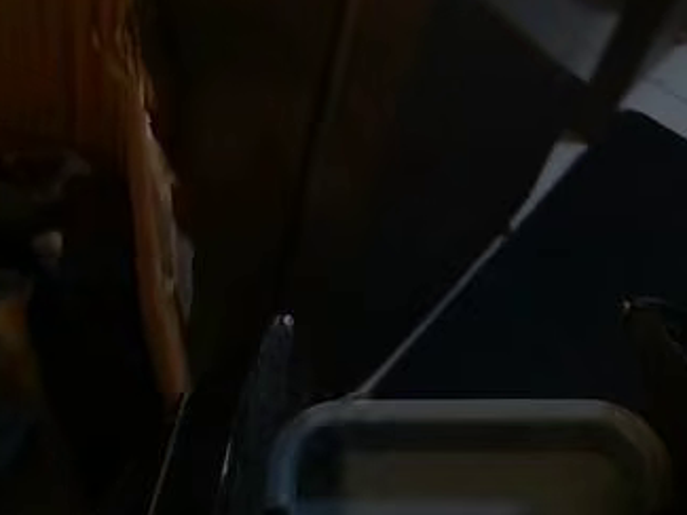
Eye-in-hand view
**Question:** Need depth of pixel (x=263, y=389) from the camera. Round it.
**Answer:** About 4in.

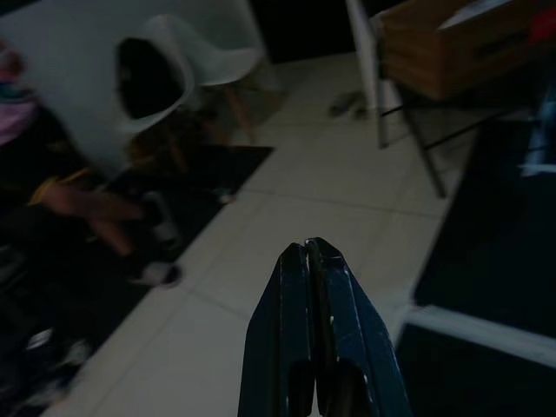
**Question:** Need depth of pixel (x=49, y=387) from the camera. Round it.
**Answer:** About 44in.

